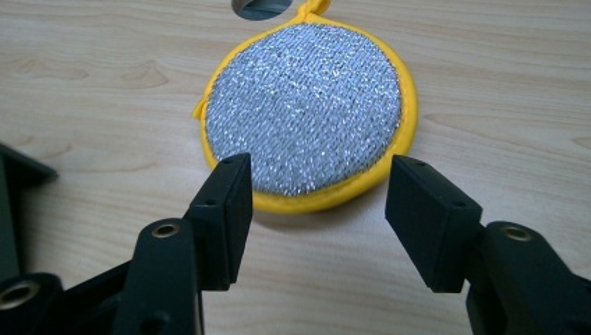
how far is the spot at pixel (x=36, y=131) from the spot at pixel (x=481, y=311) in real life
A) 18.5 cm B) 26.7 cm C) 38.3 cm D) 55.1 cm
B
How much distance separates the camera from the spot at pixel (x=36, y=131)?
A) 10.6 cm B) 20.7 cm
B
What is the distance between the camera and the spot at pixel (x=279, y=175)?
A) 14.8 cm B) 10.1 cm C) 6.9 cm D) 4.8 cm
A
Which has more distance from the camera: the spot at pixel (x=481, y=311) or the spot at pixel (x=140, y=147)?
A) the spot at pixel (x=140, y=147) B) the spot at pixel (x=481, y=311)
A
